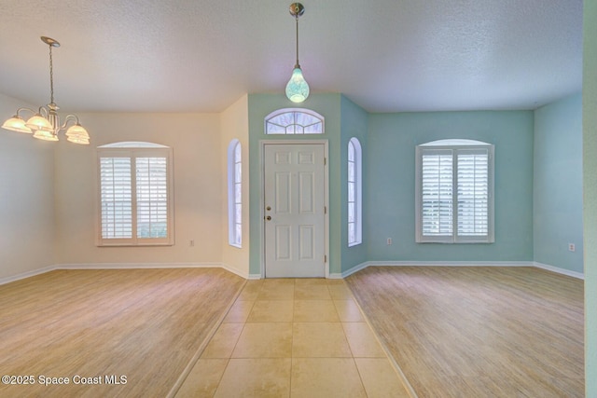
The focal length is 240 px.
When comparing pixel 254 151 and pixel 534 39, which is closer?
pixel 534 39

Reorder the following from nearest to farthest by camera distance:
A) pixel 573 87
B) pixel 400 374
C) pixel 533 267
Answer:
pixel 400 374 → pixel 573 87 → pixel 533 267

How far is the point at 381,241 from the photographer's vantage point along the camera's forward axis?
4477 mm

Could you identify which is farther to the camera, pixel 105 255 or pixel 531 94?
pixel 105 255

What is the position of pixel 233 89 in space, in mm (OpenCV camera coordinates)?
(-954, -1619, 3469)

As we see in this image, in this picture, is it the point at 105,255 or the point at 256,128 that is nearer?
the point at 256,128

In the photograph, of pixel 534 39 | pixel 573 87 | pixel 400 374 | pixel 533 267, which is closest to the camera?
pixel 400 374

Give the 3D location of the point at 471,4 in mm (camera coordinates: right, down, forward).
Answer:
(1439, -1621, 1961)

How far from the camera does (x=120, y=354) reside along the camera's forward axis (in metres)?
1.94

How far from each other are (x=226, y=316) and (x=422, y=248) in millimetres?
3665

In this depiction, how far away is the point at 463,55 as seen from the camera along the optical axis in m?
2.65

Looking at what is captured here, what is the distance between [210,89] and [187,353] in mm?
3292

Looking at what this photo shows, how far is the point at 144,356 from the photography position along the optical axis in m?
1.91

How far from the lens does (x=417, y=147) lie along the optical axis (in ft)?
14.5

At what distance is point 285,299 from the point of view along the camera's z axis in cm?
292

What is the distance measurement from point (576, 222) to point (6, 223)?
883 cm

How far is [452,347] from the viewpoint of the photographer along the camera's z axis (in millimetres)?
2031

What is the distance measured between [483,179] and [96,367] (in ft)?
19.1

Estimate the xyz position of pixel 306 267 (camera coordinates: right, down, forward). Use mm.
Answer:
(124, 1078, 3682)

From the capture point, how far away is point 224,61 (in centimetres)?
274

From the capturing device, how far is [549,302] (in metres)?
2.87

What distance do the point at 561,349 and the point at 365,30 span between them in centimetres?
329

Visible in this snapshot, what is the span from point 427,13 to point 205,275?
4.36 metres
